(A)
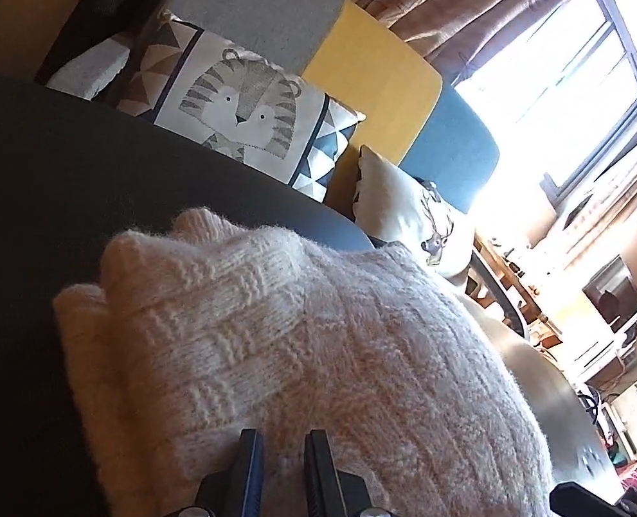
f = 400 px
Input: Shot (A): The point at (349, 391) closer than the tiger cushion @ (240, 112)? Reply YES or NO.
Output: YES
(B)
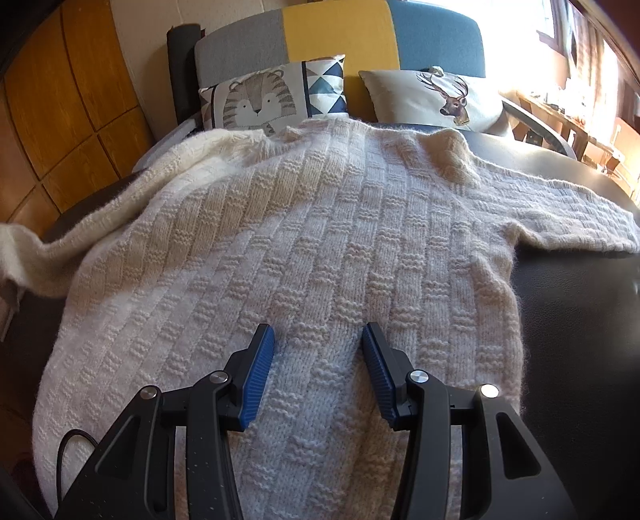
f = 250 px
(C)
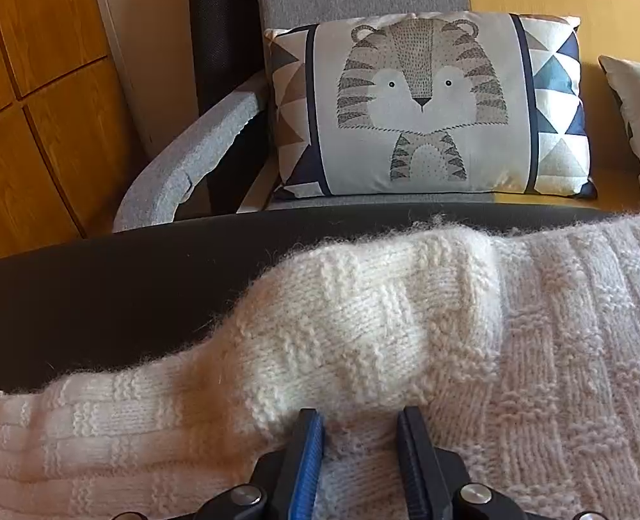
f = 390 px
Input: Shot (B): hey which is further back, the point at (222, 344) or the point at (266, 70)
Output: That's the point at (266, 70).
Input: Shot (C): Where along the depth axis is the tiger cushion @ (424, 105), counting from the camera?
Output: 52.9 cm, roughly.
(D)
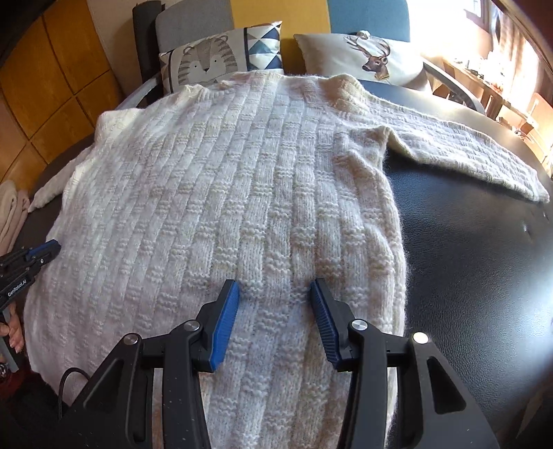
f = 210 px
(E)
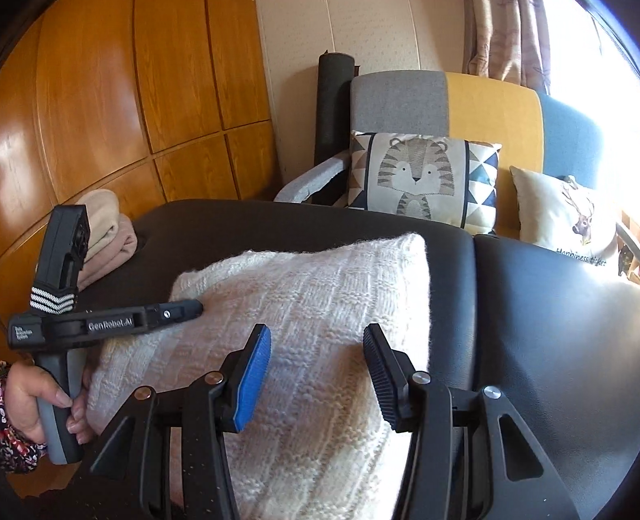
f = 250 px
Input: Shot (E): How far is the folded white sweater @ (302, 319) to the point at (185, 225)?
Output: I'd say 45.1 cm.
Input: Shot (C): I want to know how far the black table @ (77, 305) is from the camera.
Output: The camera is 23.5 cm from the black table @ (77, 305).
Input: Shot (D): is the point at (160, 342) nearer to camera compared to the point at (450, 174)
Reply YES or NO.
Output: YES
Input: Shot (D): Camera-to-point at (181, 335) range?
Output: Somewhere near 7.5 cm.
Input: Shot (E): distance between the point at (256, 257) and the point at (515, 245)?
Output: Roughly 38.4 cm in a straight line.
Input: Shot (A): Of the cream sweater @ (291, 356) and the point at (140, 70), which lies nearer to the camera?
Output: The cream sweater @ (291, 356) sits closer.
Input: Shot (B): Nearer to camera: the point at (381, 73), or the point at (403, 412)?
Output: The point at (403, 412) is closest.
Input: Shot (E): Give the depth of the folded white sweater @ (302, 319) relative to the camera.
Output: It's roughly 14.2 cm from the lens.
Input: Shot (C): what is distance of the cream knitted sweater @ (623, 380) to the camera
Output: I'd estimate 9.7 cm.
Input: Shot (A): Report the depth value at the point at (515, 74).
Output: It's 139.3 cm away.
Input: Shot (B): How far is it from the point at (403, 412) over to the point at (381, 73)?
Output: It comes to 84.9 cm.
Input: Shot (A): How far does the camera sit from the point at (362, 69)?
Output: It's 94.2 cm away.
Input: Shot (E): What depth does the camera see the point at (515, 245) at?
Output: It's about 31.1 cm away.
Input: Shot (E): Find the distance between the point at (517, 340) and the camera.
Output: 18.3 cm or so.
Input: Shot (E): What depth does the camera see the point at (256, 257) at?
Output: Its depth is about 22.1 cm.
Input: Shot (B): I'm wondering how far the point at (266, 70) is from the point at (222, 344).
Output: Around 86.3 cm, point to point.
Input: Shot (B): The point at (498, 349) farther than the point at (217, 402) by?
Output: 3.5 cm farther.
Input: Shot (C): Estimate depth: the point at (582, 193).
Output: 53.0 cm, roughly.
